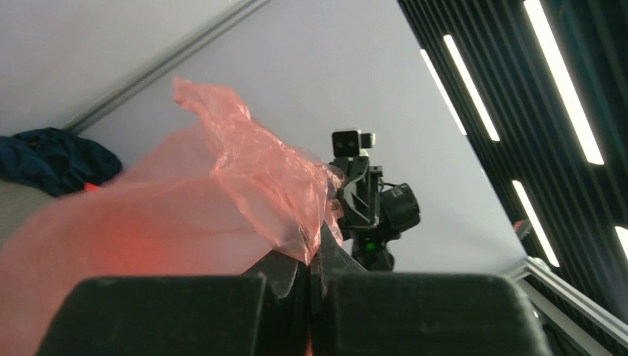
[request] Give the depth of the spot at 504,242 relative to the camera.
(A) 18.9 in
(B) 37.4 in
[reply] B
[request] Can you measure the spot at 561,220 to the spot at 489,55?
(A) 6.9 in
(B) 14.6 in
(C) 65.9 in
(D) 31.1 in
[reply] C
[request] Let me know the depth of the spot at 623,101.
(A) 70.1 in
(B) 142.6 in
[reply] A
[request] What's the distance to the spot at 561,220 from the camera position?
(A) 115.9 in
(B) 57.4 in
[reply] A
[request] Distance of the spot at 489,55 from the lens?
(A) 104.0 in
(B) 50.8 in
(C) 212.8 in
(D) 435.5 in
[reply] A
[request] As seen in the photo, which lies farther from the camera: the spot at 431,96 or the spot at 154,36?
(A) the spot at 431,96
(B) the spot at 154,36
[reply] A
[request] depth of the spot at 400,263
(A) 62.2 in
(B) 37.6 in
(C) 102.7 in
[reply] B
